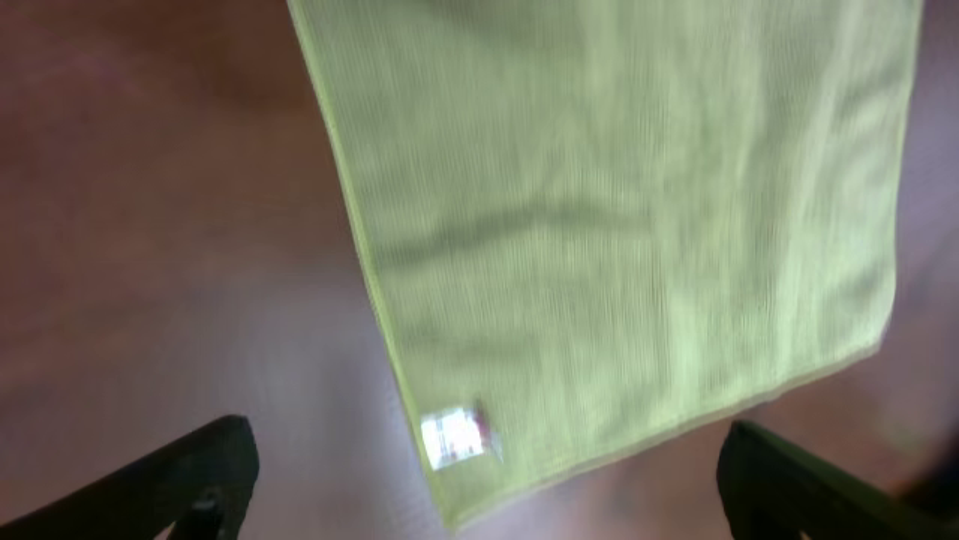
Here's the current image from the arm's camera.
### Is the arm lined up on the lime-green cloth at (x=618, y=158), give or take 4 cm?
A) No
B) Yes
A)

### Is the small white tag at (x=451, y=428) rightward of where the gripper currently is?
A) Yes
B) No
B)

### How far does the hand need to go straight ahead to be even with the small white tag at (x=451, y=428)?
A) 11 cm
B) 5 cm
A)

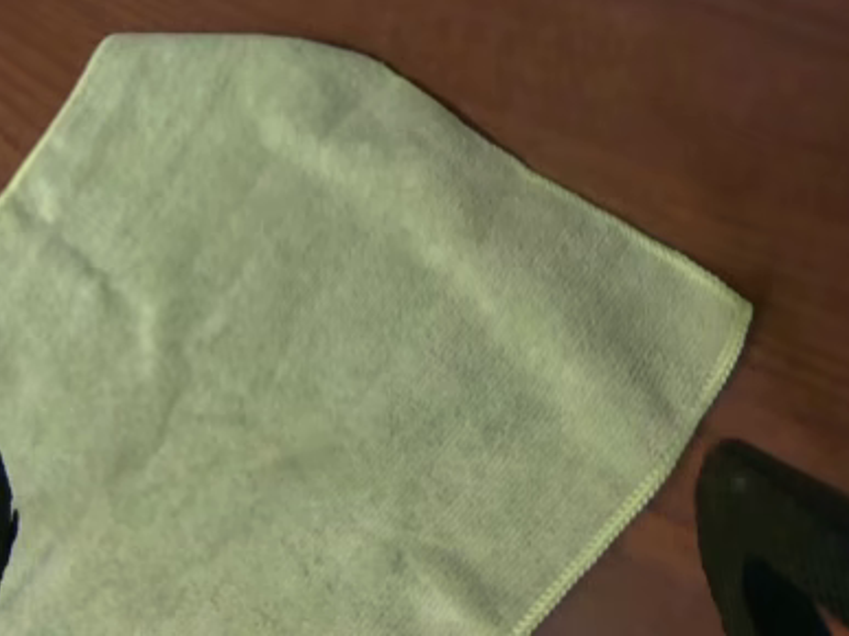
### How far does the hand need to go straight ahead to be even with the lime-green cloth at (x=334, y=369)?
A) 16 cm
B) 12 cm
A)

